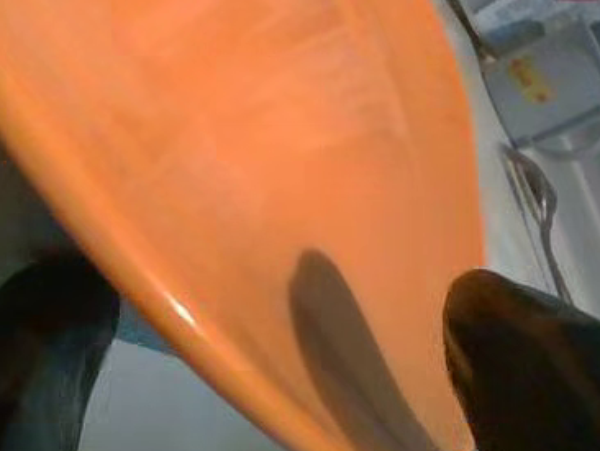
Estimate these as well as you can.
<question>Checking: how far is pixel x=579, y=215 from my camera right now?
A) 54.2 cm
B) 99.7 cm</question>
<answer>A) 54.2 cm</answer>
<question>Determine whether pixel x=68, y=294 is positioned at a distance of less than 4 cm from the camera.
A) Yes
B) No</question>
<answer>B) No</answer>
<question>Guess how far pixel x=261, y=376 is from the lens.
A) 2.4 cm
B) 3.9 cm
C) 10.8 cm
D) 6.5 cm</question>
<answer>D) 6.5 cm</answer>
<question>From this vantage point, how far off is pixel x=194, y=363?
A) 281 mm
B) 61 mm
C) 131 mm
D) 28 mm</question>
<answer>B) 61 mm</answer>
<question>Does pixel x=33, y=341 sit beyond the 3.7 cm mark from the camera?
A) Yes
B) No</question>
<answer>A) Yes</answer>
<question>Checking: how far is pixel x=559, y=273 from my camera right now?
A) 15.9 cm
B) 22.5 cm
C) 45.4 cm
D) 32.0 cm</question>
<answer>C) 45.4 cm</answer>
